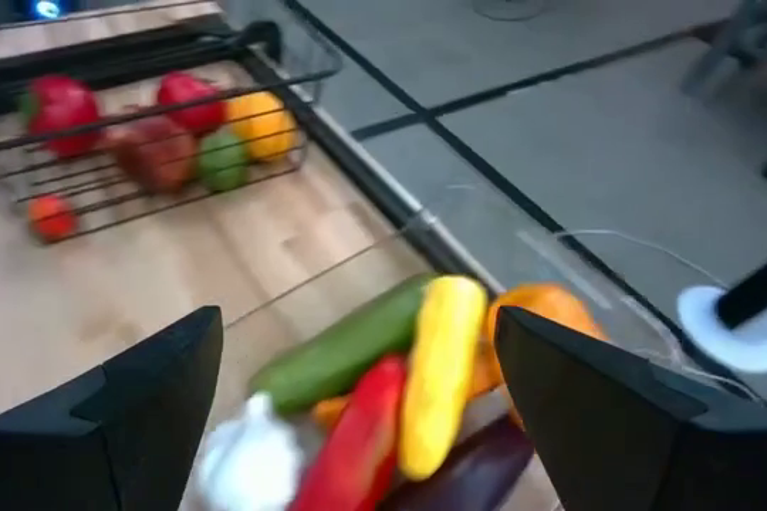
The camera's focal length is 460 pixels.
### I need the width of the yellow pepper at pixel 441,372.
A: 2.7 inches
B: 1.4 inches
B

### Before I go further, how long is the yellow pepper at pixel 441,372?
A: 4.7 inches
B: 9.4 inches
A

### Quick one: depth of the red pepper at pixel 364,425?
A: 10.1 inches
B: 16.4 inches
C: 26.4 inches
A

